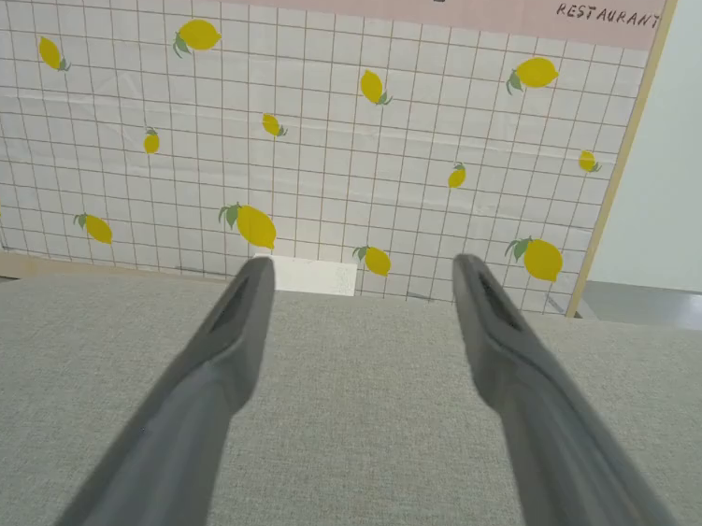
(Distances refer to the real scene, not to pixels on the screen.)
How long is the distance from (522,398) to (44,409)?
0.309m

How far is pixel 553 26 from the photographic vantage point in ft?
2.425

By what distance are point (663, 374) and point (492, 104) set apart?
567mm

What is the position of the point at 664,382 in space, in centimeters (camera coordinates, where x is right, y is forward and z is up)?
(24.4, 36.1, -9.3)

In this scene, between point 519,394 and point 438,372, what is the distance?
10.77 inches

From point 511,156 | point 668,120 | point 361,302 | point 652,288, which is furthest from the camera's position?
point 652,288

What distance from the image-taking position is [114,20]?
2.498 feet

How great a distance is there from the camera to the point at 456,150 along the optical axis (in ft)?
2.753

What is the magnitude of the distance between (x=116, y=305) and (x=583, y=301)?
954mm

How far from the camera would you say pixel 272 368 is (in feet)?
1.100

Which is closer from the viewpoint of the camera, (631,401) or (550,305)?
(631,401)

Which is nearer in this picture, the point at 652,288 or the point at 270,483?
the point at 270,483

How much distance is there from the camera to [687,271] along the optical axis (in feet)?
3.676

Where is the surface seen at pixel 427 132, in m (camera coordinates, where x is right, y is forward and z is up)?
(0.137, 0.826, 0.240)

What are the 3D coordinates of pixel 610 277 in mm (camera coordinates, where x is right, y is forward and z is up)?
(639, 1138, -33)

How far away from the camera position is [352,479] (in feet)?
0.846

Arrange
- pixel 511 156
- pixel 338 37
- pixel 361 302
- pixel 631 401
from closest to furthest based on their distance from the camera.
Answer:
pixel 631 401
pixel 361 302
pixel 338 37
pixel 511 156

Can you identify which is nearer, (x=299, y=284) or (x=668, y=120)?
(x=299, y=284)

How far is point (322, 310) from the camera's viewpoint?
1.372 ft

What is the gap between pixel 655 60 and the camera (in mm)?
754

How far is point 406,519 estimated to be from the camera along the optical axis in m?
0.239

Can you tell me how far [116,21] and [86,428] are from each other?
75.4 cm

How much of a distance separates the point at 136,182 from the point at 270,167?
0.275 metres
